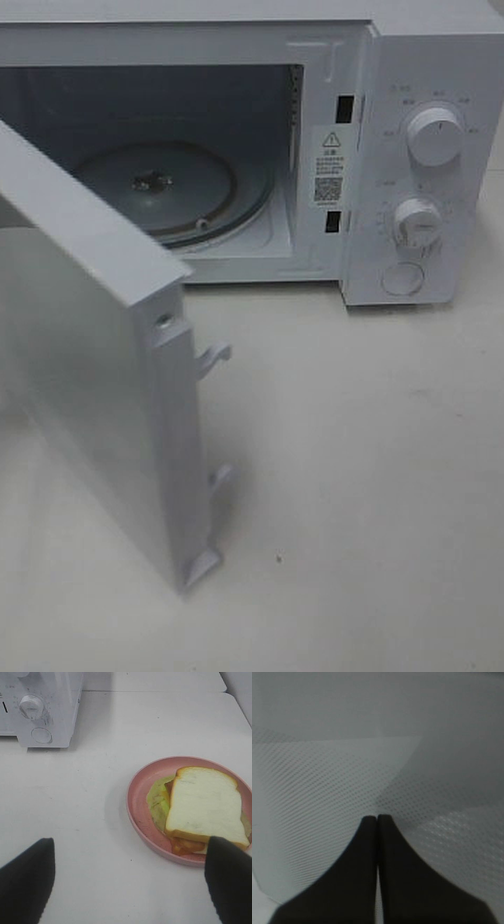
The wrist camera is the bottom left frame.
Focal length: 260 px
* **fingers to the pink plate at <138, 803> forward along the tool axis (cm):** 30
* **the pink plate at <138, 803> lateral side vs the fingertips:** right
